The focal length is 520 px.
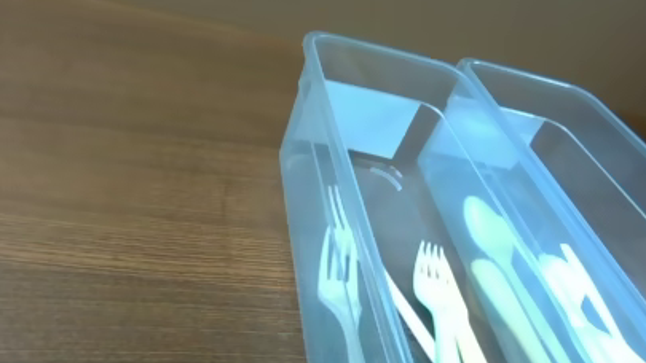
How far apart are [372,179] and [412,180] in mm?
40

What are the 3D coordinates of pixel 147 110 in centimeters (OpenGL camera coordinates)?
(-14.3, 5.8, -41.1)

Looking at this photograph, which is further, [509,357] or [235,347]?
[509,357]

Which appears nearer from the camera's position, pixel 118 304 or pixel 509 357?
pixel 118 304

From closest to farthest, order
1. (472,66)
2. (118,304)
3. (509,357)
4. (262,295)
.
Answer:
(118,304)
(262,295)
(509,357)
(472,66)

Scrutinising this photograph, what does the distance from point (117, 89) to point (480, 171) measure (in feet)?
0.97

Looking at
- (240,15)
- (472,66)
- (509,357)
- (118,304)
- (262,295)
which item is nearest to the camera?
(118,304)

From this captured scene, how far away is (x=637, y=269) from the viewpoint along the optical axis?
1.364ft

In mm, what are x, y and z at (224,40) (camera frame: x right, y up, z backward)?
(-108, 151, -560)

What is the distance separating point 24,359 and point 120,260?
78 mm

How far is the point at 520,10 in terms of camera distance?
0.66m

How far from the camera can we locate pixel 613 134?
0.45m

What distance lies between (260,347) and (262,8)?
1.376 ft

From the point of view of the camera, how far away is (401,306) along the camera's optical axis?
335 mm

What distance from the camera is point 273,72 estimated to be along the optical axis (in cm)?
53.9

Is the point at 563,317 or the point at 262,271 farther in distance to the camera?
the point at 563,317

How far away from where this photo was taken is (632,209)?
423 mm

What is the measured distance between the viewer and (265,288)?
310mm

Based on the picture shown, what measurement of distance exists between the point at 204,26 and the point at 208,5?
0.02 meters

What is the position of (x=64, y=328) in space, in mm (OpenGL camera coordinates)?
(-130, -74, -241)

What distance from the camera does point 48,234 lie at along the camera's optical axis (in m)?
0.28

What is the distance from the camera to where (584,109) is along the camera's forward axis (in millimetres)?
474

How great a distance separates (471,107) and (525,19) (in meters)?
0.33
